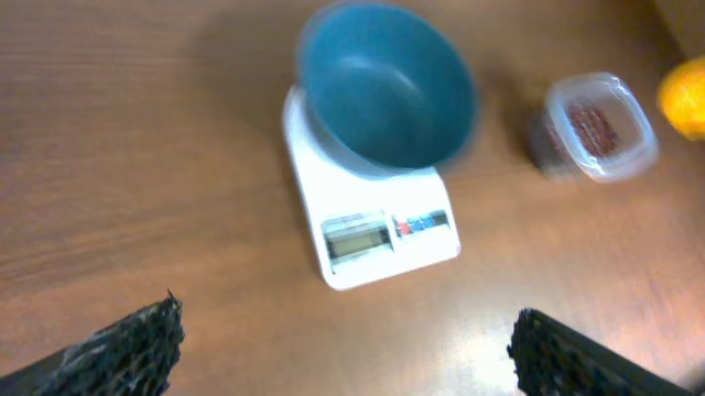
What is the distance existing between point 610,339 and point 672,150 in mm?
399

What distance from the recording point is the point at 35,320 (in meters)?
0.25

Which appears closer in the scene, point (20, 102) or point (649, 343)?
point (20, 102)

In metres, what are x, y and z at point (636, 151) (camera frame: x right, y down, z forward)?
(0.380, -0.063, 0.475)

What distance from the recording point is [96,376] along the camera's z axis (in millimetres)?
64

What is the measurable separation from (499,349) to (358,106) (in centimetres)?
29.8

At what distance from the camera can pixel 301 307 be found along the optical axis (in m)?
0.32

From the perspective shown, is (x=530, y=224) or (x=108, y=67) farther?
(x=530, y=224)

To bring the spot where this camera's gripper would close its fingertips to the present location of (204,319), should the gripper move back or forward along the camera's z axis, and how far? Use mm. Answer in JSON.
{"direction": "forward", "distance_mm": 196}

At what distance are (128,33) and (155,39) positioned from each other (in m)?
0.02

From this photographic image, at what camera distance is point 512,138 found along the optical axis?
48.5 cm

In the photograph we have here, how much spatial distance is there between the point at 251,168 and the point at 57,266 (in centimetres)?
16.8

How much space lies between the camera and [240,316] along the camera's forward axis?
0.30m

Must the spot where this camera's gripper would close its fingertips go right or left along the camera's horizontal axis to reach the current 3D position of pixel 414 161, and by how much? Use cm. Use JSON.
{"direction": "right", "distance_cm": 6.2}

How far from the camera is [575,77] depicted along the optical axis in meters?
0.58

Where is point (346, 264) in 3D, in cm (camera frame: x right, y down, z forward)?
(-0.6, 6.1, 33.1)

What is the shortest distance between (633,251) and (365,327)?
0.43 m

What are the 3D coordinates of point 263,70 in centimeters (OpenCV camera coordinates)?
(-9.5, -13.6, 38.0)

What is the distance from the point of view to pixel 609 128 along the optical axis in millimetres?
504

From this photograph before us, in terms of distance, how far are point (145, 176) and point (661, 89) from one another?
871 millimetres

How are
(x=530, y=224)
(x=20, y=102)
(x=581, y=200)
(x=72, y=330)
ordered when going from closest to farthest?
1. (x=72, y=330)
2. (x=20, y=102)
3. (x=530, y=224)
4. (x=581, y=200)

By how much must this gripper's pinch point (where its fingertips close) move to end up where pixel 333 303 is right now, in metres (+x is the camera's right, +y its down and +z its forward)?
(-0.018, 0.064, 0.238)

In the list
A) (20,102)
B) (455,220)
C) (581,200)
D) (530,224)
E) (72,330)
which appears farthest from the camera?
(581,200)

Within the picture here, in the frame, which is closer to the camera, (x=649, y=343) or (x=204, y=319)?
(x=204, y=319)

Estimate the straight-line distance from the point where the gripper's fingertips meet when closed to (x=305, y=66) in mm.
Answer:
231

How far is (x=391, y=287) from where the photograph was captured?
359 millimetres

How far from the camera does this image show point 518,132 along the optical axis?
0.49 metres
